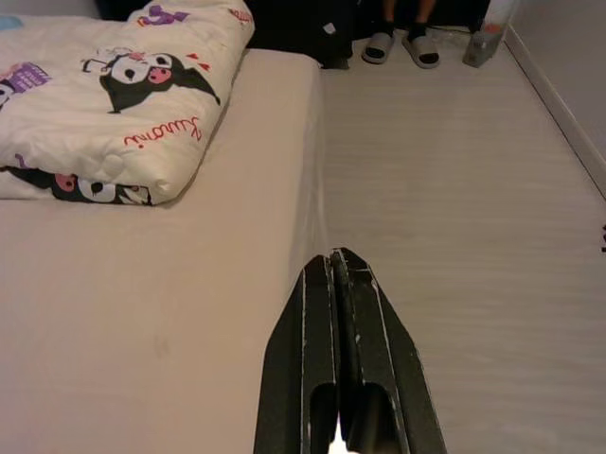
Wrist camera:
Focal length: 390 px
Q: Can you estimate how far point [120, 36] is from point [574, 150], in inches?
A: 54.2
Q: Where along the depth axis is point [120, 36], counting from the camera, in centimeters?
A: 80.7
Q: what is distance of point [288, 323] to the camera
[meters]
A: 0.082
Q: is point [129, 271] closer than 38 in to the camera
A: Yes
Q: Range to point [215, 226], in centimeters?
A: 58.3
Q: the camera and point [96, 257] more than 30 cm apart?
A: Yes
